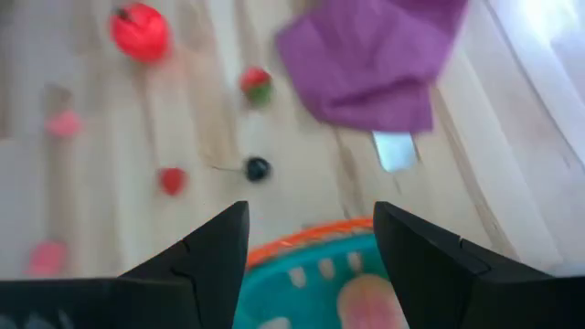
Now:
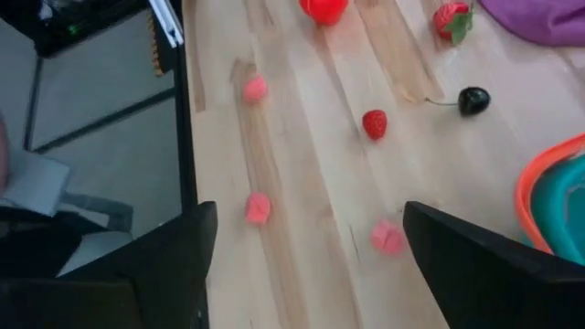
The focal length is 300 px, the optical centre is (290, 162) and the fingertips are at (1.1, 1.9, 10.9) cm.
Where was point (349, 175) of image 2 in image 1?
[145, 226]
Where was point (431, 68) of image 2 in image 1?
[235, 127]
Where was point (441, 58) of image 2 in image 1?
[246, 118]
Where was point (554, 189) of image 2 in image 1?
[242, 287]
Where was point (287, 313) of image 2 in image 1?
out of view
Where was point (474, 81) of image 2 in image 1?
[267, 147]
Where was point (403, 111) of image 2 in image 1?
[203, 166]
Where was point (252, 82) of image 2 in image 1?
[64, 115]
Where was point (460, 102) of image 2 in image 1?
[246, 170]
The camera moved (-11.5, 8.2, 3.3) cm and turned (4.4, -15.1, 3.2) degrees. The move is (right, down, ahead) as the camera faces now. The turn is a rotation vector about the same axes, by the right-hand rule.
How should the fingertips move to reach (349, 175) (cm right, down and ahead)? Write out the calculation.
Same point in image 1: (145, 226)
Lens distortion: small
Corrected for the turn = (145, 226) rotated by (-4.4, 15.1, -3.2) degrees = (236, 250)
Parallax in x = 236 - 349 = -113 px
Pixels from centre = 236 - 290 = -54 px
Depth = (focal length * move right - pixels from centre * move ahead) / parallax = (300 * (-11.5) - (-54) * 3.3) / (-113) = (-3450 - (-178.2)) / (-113) = -3271.8 / (-113) = 29.0 cm
Right of the camera = (x - centre x) * depth / focal length = (349 - 290) * 29.0 / 300 = 5.7 cm
Down from the camera = (y - centre y) * depth / focal length = (175 - 162) * 29.0 / 300 = 1.3 cm
From the fingertips = (right, down, depth) - fingertips = (5.7, 1.3, 29.0) - (1.1, 1.9, 10.9) = (4.6, -0.6, 18.1) cm
If I closed now, would that point be between the fingertips? no
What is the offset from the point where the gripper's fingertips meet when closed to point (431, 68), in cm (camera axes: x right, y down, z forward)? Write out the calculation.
Same point in image 1: (235, 127)
Lens distortion: small
Corrected for the turn = (235, 127) rotated by (-4.4, 15.1, -3.2) degrees = (314, 151)
Parallax in x = 314 - 431 = -117 px
Pixels from centre = 314 - 290 = 24 px
Depth = (focal length * move right - pixels from centre * move ahead) / parallax = (300 * (-11.5) - 24 * 3.3) / (-117) = (-3450 - 79.2) / (-117) = -3529.2 / (-117) = 30.2 cm
Right of the camera ~ 14.3 cm
Down from the camera ~ -9.6 cm
From the fingertips = (right, down, depth) - fingertips = (14.3, -9.6, 30.2) - (1.1, 1.9, 10.9) = (13.2, -11.5, 19.3) cm
If I closed now, would that point be between the fingertips? no
